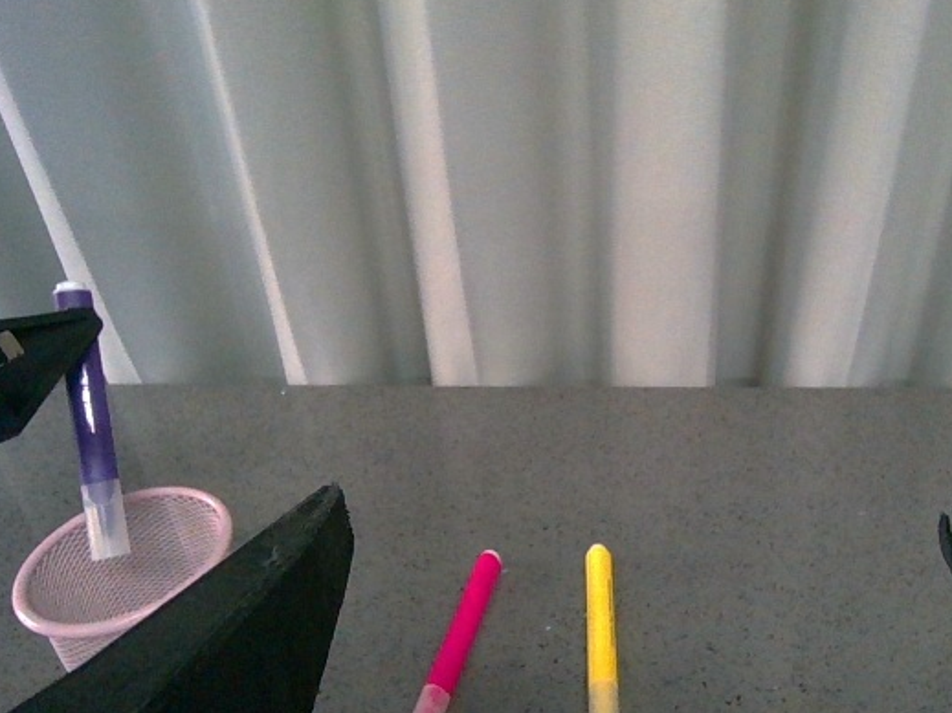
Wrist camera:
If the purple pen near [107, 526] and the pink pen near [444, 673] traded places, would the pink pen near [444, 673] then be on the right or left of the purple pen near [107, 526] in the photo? left
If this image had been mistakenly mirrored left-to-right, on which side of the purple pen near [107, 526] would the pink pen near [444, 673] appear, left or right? left
